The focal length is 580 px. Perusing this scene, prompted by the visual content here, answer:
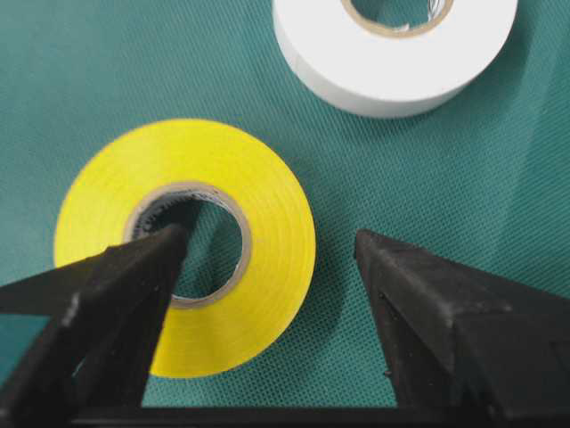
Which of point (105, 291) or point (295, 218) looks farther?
point (295, 218)

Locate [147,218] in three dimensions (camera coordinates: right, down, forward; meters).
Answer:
(-0.041, -0.001, 0.176)

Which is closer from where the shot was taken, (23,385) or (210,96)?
(23,385)

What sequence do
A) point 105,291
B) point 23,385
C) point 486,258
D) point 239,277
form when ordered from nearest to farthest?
1. point 23,385
2. point 105,291
3. point 239,277
4. point 486,258

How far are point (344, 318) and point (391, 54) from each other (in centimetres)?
8.2

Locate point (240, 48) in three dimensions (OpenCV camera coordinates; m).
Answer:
(-0.014, -0.058, 0.193)

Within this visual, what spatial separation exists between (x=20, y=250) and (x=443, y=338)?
0.14 m

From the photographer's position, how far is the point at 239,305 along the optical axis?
163mm

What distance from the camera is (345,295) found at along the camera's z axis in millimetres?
184

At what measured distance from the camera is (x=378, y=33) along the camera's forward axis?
174 mm

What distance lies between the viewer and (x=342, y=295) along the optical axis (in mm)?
184

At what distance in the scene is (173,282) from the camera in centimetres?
14.5

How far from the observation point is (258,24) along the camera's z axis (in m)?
0.19

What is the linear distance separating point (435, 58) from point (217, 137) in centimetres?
7.0

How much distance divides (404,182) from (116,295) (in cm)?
11.3

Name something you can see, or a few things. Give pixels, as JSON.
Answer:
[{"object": "yellow roll", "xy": [183, 268]}]

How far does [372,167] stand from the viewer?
0.19 m

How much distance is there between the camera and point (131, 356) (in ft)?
0.40
